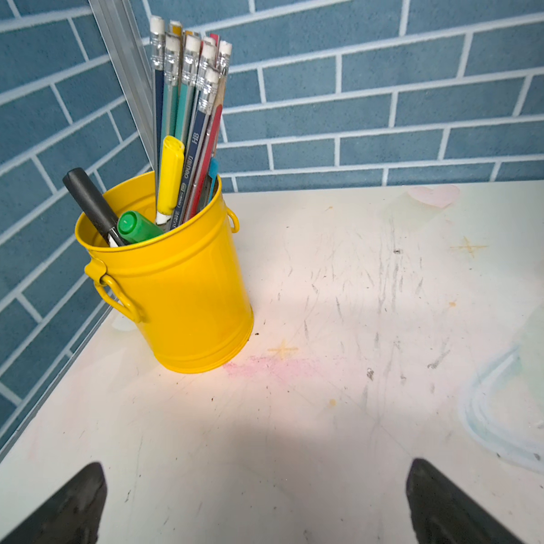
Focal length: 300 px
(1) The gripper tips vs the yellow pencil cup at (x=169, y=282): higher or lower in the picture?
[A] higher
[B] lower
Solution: B
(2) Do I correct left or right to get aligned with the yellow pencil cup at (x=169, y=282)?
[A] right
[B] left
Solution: B
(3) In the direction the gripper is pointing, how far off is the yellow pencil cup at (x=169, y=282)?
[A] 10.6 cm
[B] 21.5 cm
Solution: A
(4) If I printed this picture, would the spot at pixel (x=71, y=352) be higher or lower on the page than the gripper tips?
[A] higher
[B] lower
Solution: A
